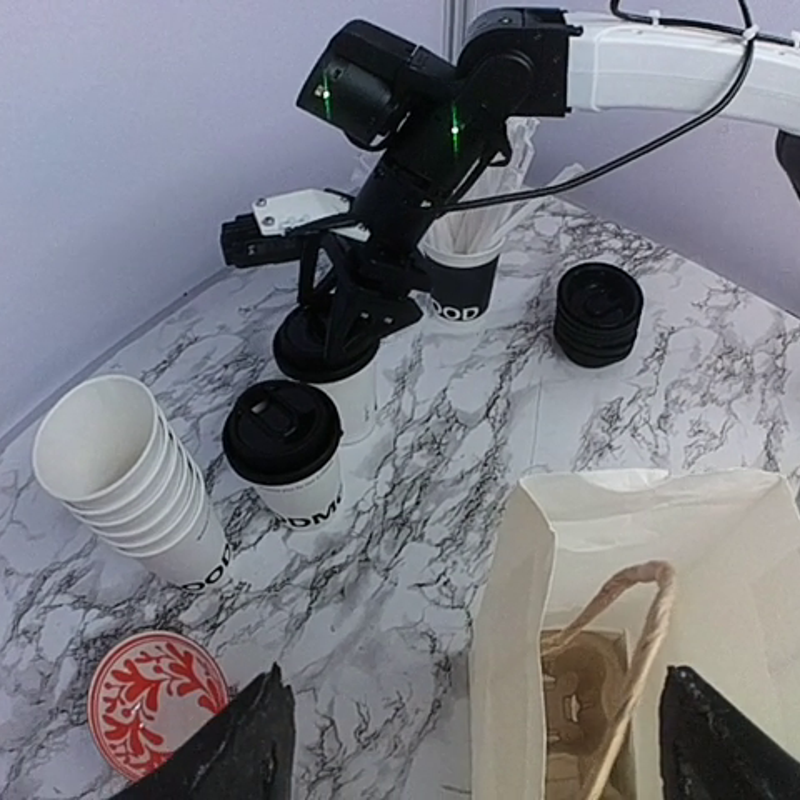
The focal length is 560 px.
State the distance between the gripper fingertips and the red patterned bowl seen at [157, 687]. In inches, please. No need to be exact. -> 15in in a straight line.
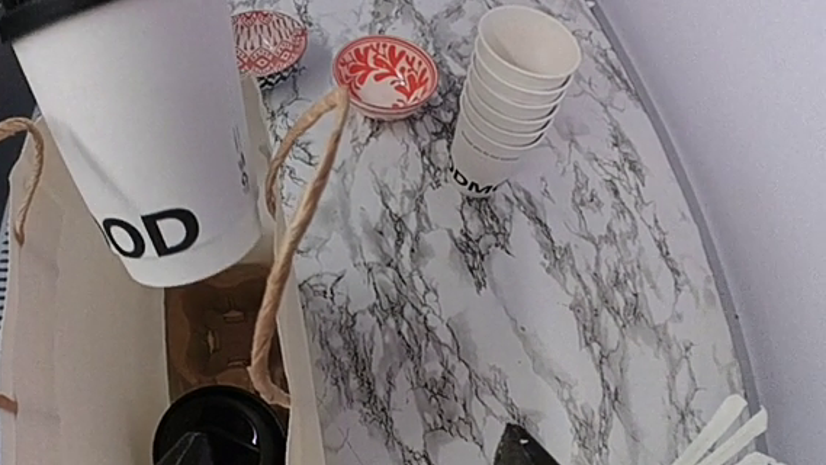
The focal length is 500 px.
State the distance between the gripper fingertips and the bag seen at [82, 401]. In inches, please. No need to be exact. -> 7in in a straight line.
